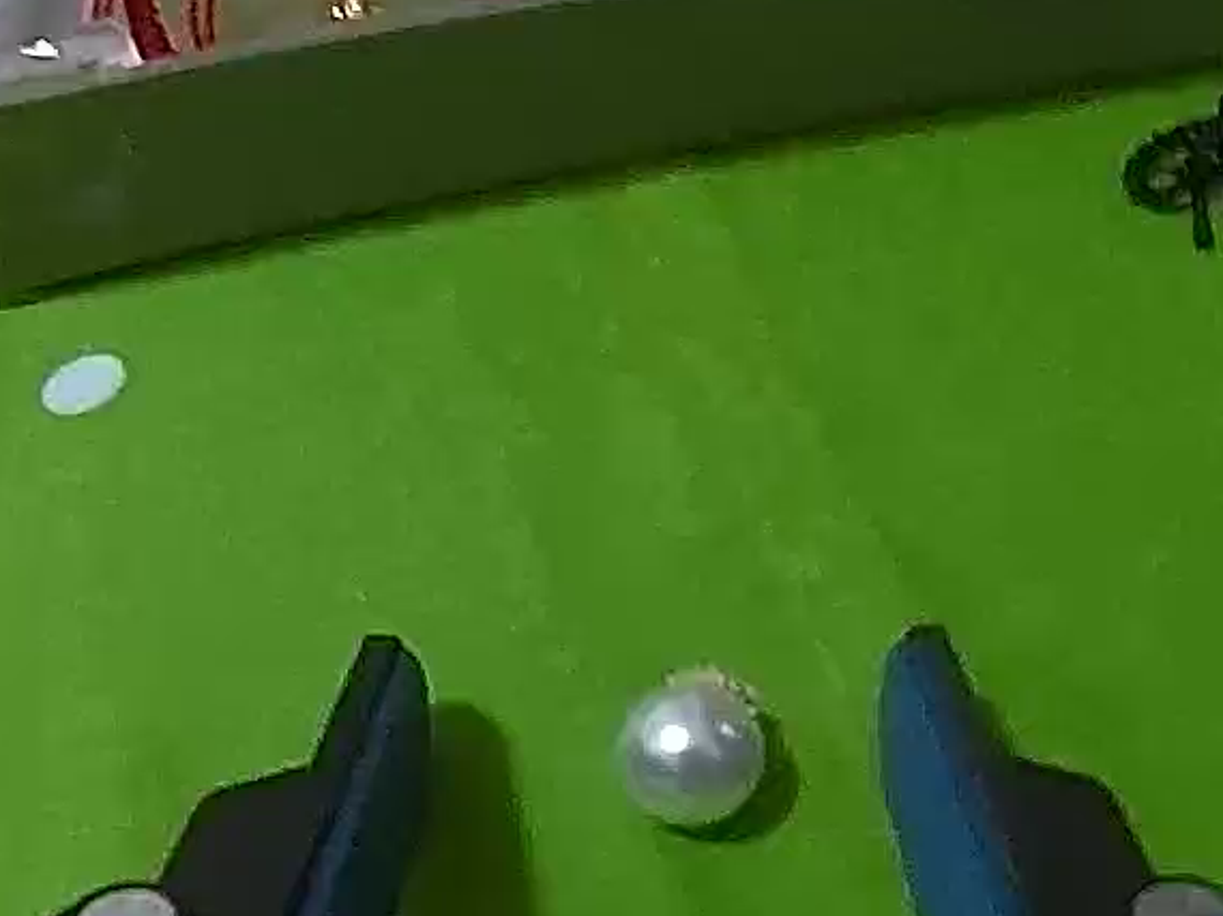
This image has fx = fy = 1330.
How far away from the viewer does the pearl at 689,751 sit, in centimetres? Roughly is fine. 12 cm.
